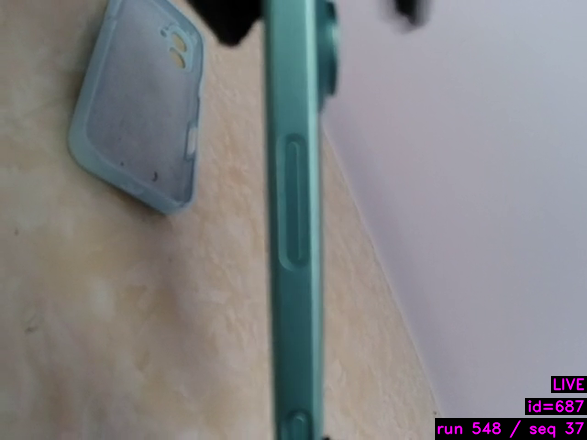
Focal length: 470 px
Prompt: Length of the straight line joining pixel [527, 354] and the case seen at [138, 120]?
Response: ~53.3 centimeters

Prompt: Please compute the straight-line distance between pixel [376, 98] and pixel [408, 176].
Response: ~9.6 centimeters

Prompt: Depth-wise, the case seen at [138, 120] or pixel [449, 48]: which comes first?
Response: the case seen at [138, 120]

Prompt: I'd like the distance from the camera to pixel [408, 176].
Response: ~52.8 centimeters

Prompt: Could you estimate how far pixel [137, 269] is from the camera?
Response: ~21.0 centimeters

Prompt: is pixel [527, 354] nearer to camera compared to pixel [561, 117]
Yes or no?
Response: no

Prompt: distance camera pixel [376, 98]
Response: ~51.3 centimeters

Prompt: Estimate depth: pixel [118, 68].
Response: ~24.0 centimeters

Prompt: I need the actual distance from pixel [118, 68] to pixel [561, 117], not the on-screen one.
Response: ~43.8 centimeters

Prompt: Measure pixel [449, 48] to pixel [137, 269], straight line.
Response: ~41.2 centimeters

